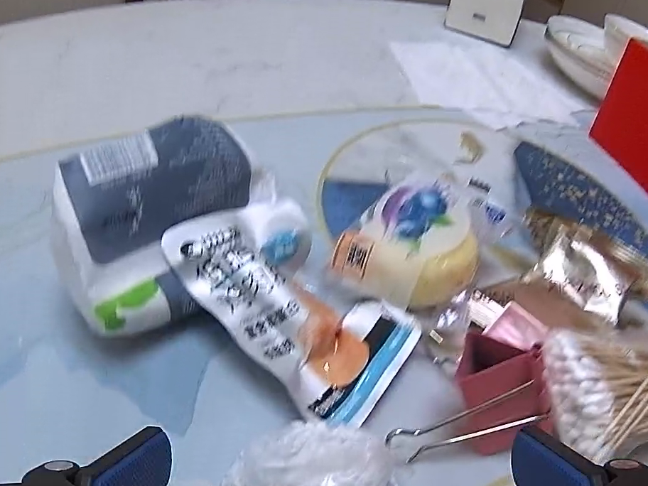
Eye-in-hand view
**Question:** For someone facing the camera, would it be right to tell them the pink binder clip near (498, 393) is on their left compared to the grey-white pack near (150, 229)?
[A] no
[B] yes
**Answer:** B

**Question:** Once the image is turned upside down by a half-turn rotation, is the sausage pouch near (278, 315) on the right or left of the pink binder clip near (498, 393)?
[A] left
[B] right
**Answer:** B

